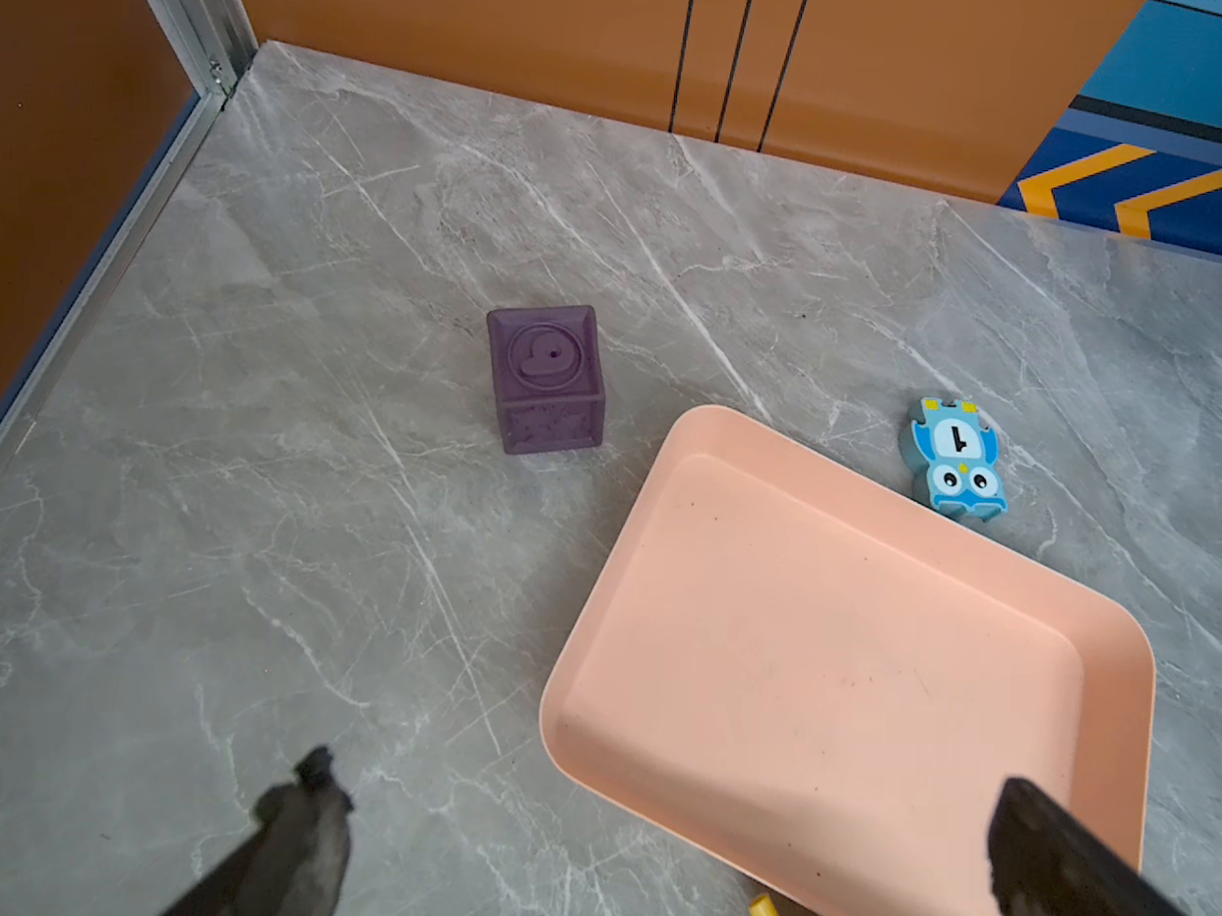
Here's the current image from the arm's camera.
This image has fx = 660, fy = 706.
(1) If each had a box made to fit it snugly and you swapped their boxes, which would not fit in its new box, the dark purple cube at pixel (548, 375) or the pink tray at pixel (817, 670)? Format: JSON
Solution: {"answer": "the pink tray"}
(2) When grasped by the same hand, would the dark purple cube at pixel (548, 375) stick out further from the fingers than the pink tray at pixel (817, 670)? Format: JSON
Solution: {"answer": "no"}
